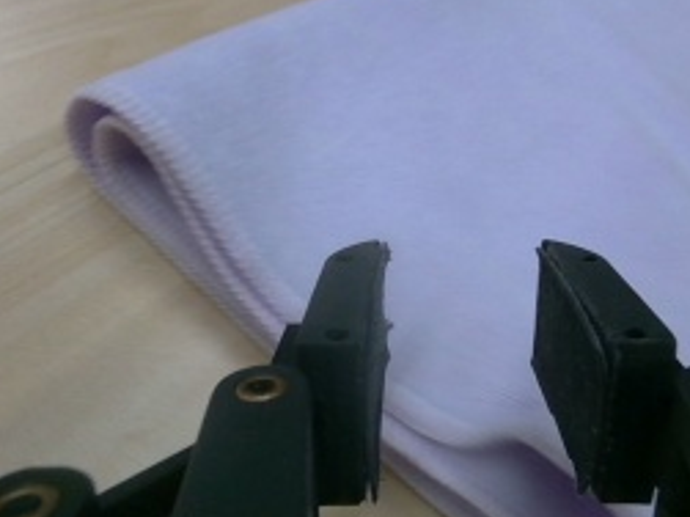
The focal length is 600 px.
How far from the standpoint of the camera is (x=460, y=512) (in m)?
0.141

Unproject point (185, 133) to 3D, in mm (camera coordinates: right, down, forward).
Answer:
(-46, -36, 179)

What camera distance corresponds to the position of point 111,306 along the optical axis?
0.159m

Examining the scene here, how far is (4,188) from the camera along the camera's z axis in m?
0.172

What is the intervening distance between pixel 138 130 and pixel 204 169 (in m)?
0.026

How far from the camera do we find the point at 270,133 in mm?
195

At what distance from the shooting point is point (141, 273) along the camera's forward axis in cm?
16.6

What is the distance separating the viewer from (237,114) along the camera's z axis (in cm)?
19.3

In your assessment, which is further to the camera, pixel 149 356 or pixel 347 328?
pixel 149 356

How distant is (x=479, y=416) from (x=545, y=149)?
12.3cm

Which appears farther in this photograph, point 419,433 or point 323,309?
point 419,433

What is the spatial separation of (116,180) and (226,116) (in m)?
0.040

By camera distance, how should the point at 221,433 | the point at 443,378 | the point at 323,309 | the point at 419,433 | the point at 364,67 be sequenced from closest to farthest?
1. the point at 221,433
2. the point at 323,309
3. the point at 419,433
4. the point at 443,378
5. the point at 364,67

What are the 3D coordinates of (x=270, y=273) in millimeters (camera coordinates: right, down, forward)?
(-18, 4, 153)

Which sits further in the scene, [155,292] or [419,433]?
[155,292]

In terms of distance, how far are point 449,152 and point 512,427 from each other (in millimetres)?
106

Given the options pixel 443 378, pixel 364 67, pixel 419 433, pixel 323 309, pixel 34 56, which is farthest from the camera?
pixel 364 67

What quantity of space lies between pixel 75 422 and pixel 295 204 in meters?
0.082

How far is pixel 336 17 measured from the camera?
0.236 metres

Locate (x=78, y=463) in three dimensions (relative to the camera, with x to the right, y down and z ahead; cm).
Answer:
(-5.8, 4.5, 13.6)

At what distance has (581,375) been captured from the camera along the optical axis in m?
0.080

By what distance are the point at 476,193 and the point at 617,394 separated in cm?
14.1

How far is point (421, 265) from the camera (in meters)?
0.183
